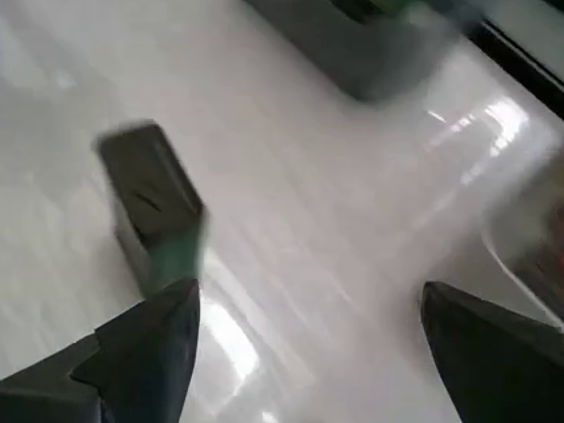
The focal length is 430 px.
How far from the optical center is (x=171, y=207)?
17.4 cm

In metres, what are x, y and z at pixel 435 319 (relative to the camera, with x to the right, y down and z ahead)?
(0.035, 0.025, 0.099)

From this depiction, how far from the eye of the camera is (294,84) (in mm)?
346

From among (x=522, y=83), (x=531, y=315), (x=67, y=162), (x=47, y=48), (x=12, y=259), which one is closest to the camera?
(x=531, y=315)

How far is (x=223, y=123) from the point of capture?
0.310m

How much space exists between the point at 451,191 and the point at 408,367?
142mm

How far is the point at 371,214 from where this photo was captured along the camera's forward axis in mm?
300

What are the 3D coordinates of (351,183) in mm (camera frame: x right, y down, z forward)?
(49, -20, 310)

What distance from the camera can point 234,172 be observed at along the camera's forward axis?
0.291m

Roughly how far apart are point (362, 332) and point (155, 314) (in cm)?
19.5

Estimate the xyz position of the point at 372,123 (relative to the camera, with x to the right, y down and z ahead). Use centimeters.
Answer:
(7.1, -6.9, 34.5)

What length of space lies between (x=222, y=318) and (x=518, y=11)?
7.636 feet

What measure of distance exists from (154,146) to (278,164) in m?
0.129

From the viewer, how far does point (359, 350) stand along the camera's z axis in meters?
0.249

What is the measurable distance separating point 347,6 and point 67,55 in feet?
0.763

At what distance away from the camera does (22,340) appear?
209 millimetres

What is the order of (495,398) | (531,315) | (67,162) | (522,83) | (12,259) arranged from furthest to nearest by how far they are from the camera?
(522,83)
(67,162)
(12,259)
(531,315)
(495,398)

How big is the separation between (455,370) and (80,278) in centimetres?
20.4

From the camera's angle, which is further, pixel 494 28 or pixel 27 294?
pixel 494 28

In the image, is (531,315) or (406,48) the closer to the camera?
(531,315)

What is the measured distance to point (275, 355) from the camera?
236 millimetres

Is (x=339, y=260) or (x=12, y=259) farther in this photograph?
(x=339, y=260)

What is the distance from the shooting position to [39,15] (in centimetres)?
32.2
